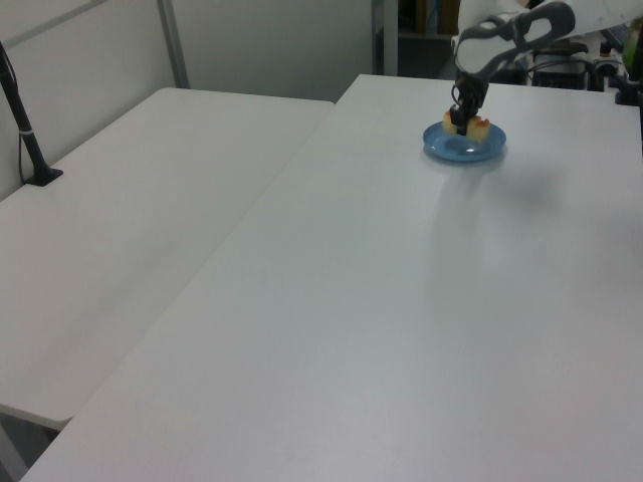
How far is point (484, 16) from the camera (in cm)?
122.6
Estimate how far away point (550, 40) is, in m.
1.053
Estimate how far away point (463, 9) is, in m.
1.242
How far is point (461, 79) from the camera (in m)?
1.356
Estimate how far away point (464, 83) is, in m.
1.355
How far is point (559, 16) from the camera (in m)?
1.020
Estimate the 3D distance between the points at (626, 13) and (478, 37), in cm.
26.1
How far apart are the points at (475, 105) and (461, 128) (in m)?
0.060
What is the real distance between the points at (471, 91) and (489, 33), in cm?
23.9
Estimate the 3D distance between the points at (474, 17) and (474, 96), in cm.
21.4
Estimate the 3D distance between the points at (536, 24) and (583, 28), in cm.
7.7
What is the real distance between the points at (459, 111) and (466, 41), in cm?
23.0
